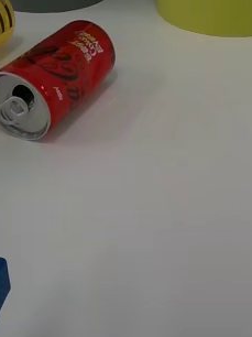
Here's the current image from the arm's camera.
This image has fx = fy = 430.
Comparing how far the spot at (31, 5) and the spot at (166, 203) are from the camera, the farther is the spot at (31, 5).
The distance separating the short red can at (53, 76) and the spot at (156, 44) is roughly 0.174 metres.
distance from the spot at (31, 5) to the spot at (120, 20) is roughly 0.104 metres
The spot at (156, 44) sits 0.436 metres from the camera.
Of the two, the spot at (187, 186) and the spot at (170, 117), the one nearest the camera is the spot at (187, 186).
The distance between the lens and the short red can at (53, 76) is 0.296 metres.
The spot at (166, 203) and the spot at (170, 117) are 0.093 metres apart.
Relative to the camera, the spot at (120, 20) is deeper than the spot at (109, 47) by 0.137 metres.
